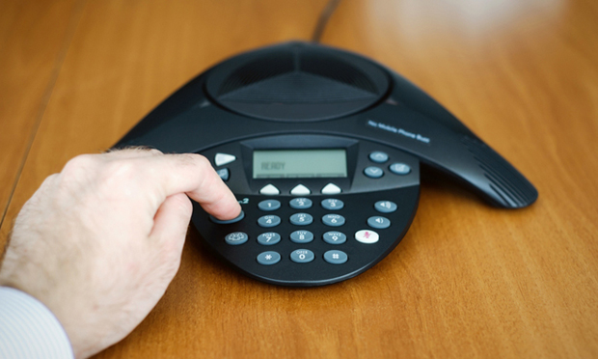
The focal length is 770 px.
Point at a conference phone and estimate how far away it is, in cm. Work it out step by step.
Position in the image: (318, 160)
Edges: (124, 137), (532, 186)
Apparent size = sqrt((532 - 124)^2 + (186 - 137)^2) = 411 px
True size: about 30.8 cm
Depth = focal length * true size / apparent size = 770 * 30.8 / 411 = 57.7 cm
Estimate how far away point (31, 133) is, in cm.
66.4
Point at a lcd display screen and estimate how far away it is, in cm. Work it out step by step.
Position in the image: (300, 163)
Edges: (254, 164), (346, 163)
Apparent size = sqrt((346 - 254)^2 + (164 - 163)^2) = 92 px
True size: about 6.9 cm
Depth = focal length * true size / apparent size = 770 * 6.9 / 92 = 57.8 cm
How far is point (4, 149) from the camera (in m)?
0.645
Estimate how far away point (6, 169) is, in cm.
61.7
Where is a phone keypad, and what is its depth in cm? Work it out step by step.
Position in the image: (315, 219)
Edges: (207, 242), (418, 194)
Apparent size = sqrt((418 - 207)^2 + (242 - 194)^2) = 216 px
True size: about 14.8 cm
Depth = focal length * true size / apparent size = 770 * 14.8 / 216 = 52.8 cm
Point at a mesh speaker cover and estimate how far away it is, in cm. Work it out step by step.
Position in the image: (297, 83)
Edges: (206, 83), (388, 83)
Apparent size = 388 - 206 = 182 px
True size: about 14.6 cm
Depth = focal length * true size / apparent size = 770 * 14.6 / 182 = 61.8 cm
